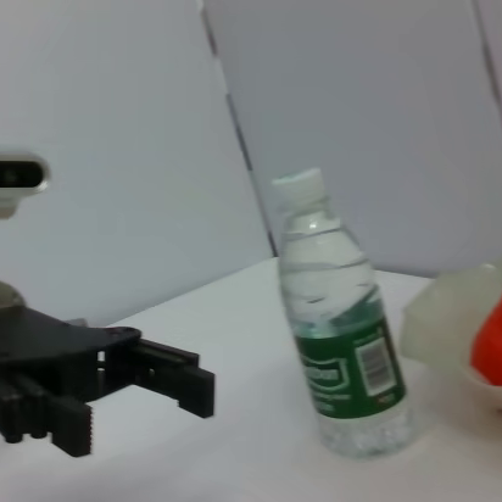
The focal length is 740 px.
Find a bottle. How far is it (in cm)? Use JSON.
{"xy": [341, 344], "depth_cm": 43.9}
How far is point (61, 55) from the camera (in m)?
0.874
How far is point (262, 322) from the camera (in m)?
0.753
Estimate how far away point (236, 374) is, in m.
0.643
